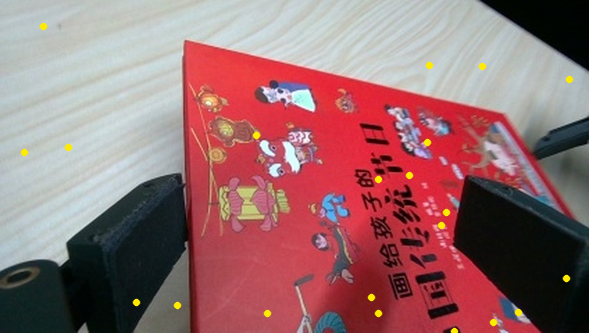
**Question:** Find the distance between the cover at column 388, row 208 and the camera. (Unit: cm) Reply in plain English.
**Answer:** The camera is separated from the cover at column 388, row 208 by 13.2 cm.

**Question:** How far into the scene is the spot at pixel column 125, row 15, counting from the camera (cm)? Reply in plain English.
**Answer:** The camera sees the spot at pixel column 125, row 15 at a depth of 20.5 cm.

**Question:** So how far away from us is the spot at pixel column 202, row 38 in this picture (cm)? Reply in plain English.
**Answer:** The distance from the camera to the spot at pixel column 202, row 38 is 21.3 cm.

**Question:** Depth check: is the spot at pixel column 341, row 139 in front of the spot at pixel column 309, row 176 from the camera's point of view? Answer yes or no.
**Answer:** no

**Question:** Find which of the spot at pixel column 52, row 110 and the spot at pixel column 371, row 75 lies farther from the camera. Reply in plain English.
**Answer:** Of the pair the spot at pixel column 52, row 110 and the spot at pixel column 371, row 75, the one farther out is the spot at pixel column 371, row 75.

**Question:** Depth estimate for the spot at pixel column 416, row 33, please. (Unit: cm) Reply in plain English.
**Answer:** The picture puts the spot at pixel column 416, row 33 at a depth of 29.5 cm.

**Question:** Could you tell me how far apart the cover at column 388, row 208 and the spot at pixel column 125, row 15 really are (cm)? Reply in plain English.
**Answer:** The spot at pixel column 125, row 15 lies at a distance from the cover at column 388, row 208 of about 21.1 cm.

